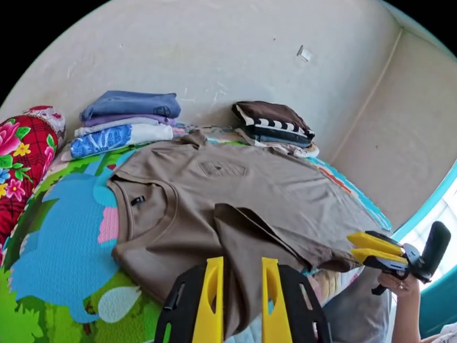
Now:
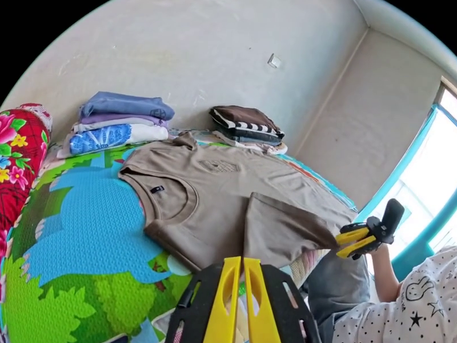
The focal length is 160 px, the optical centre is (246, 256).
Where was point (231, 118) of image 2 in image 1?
[251, 114]
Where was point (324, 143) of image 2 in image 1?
[364, 149]
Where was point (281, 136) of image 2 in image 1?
[311, 136]
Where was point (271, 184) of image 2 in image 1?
[281, 192]
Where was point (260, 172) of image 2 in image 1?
[273, 177]
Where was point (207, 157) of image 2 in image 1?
[213, 158]
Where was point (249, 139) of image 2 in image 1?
[272, 138]
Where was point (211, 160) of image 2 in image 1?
[216, 161]
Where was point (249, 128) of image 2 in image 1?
[271, 126]
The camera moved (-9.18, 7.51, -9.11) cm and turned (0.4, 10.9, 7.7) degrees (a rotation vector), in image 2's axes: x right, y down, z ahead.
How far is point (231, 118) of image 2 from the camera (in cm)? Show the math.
In image 1: (251, 114)
Lens distortion: too large to triangulate
Depth ≈ 64.7 cm
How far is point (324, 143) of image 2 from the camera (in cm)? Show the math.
In image 1: (364, 149)
Lens distortion: too large to triangulate
Depth ≈ 149.9 cm
